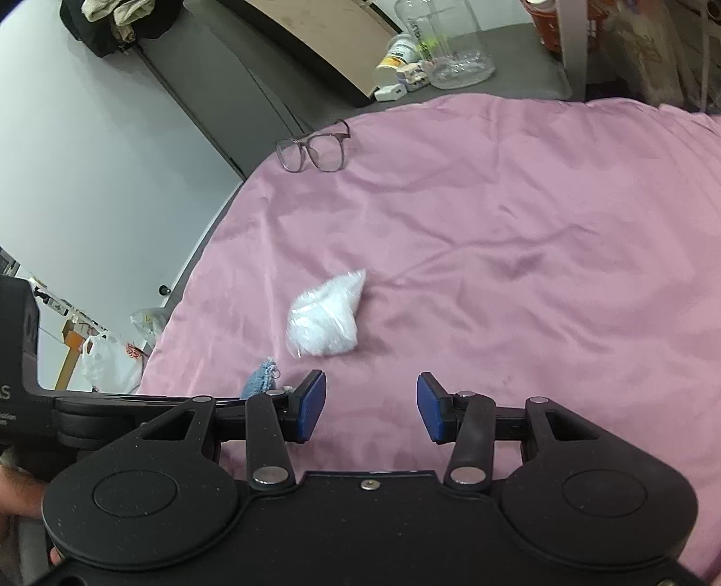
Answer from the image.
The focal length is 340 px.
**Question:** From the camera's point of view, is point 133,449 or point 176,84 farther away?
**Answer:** point 176,84

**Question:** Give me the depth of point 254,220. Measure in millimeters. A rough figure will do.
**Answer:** 406 mm

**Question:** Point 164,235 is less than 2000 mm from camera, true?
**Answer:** yes

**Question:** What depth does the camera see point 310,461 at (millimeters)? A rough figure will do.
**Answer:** 219 mm

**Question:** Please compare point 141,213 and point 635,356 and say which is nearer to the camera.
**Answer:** point 635,356

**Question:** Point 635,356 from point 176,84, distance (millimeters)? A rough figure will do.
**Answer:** 1632 mm

